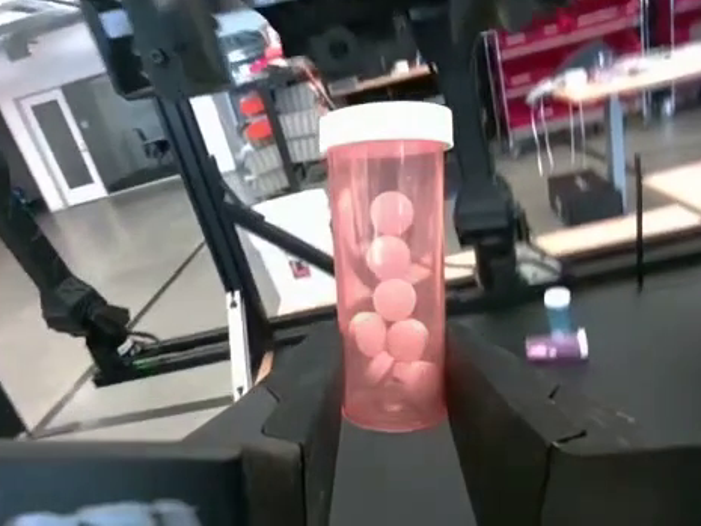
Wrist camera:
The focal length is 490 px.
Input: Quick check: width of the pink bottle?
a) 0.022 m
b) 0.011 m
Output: a) 0.022 m
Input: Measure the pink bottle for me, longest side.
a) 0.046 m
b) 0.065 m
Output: b) 0.065 m
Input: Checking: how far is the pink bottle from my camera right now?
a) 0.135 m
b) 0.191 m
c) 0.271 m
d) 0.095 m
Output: d) 0.095 m
